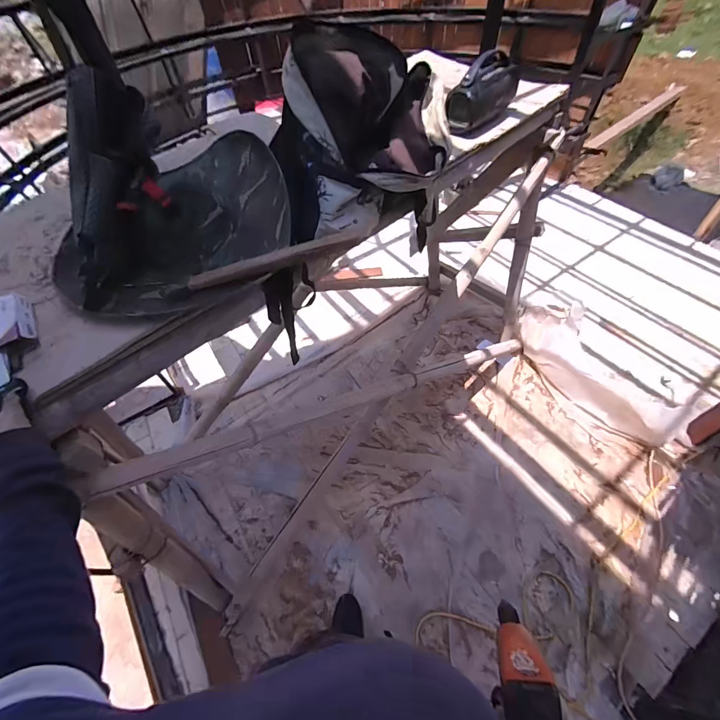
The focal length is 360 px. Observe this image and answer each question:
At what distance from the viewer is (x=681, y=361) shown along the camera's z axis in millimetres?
1708

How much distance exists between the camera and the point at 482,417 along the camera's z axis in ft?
5.046

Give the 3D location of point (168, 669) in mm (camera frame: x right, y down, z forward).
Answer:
(-580, 936, 1090)

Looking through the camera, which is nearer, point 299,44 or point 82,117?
point 82,117

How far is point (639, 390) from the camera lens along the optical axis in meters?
1.522

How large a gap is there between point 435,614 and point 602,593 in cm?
53.9

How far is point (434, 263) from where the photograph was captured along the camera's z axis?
186.8 centimetres

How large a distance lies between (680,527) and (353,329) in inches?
59.45

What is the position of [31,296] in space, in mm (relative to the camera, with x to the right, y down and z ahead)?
(-534, -103, 586)

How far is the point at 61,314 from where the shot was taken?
1.868 feet

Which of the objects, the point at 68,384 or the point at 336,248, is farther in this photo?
the point at 336,248

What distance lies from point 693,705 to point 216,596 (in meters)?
1.338

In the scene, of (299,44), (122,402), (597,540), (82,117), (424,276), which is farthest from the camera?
(424,276)

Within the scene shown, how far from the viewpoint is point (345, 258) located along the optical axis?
2188mm

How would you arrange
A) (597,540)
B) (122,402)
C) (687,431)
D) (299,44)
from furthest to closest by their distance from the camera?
(122,402) → (687,431) → (597,540) → (299,44)

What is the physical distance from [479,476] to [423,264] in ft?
4.003

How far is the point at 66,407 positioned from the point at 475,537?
1260mm

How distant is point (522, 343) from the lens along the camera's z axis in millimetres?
1686

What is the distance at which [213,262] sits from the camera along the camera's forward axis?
0.624m

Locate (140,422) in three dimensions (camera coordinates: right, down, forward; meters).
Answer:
(-0.961, 0.272, 1.578)

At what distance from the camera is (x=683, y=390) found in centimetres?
152.7

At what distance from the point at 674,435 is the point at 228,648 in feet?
5.703

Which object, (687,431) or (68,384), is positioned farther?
(687,431)
